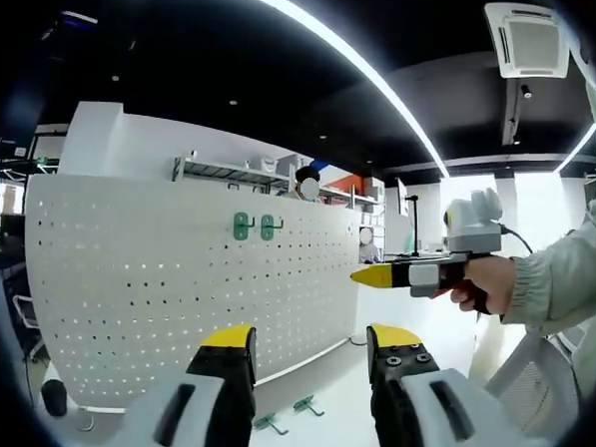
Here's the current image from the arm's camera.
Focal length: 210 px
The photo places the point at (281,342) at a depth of 37.2 cm.
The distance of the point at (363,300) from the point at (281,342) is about 62.3 cm.
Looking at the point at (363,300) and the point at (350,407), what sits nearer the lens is the point at (350,407).
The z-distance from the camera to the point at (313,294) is 43.5 cm.
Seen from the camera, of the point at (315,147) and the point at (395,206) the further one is the point at (395,206).
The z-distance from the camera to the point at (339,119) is 290.9 cm.
